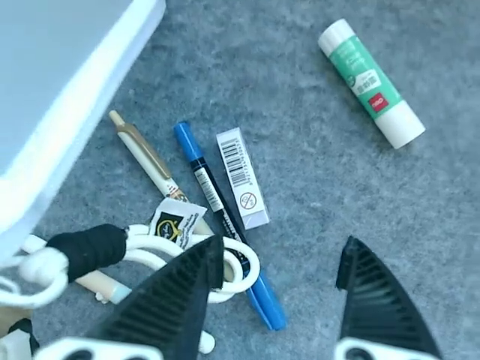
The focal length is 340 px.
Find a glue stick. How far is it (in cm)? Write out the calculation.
Pixel: (370, 83)
Opposite edges: (328, 27), (411, 140)
Size in the image = sqrt((411 - 328)^2 + (140 - 27)^2) = 140 px
True size: about 8.3 cm
Distance = focal length * true size / size in the image = 340 * 8.3 / 140 = 20.2 cm
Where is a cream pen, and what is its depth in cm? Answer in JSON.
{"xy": [149, 161], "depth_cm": 21.6}
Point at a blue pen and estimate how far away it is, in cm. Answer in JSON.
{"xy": [224, 225], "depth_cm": 21.1}
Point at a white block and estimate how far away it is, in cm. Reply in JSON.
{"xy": [241, 178], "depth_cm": 20.3}
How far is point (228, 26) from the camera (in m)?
0.220
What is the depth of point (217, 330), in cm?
21.8
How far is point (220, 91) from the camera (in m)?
0.220
